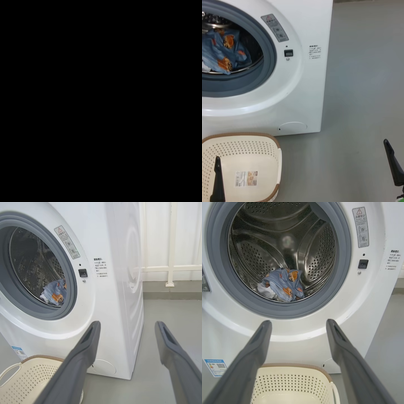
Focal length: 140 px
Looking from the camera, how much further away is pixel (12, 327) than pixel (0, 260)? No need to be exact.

~10 cm

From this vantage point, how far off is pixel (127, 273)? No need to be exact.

~41 cm

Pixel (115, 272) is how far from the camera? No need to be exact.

~33 cm

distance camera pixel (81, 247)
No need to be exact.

~34 cm

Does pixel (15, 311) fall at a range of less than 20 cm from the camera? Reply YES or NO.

NO

